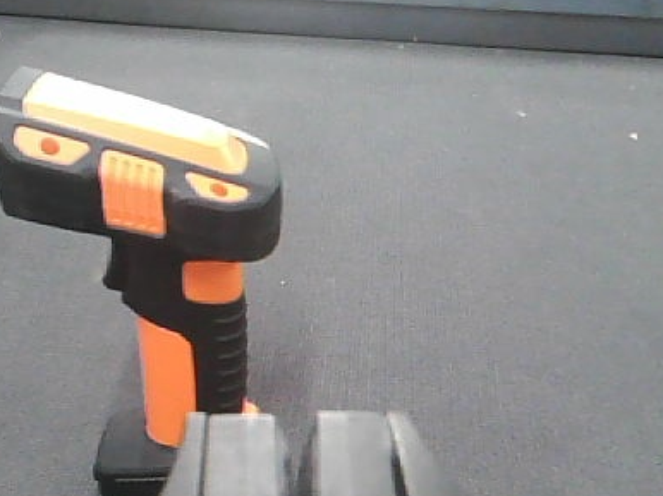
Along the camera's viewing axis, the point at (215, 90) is 78.8 cm out.
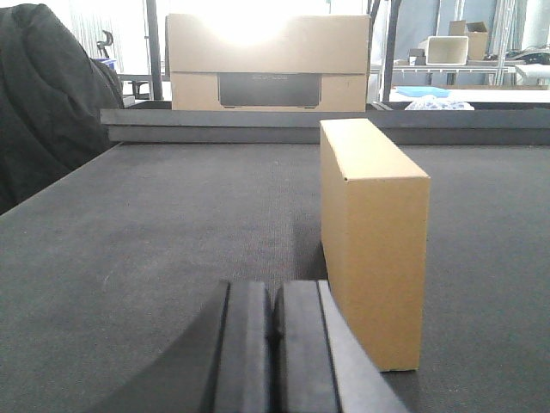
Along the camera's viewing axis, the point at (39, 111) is 108.9 cm out.
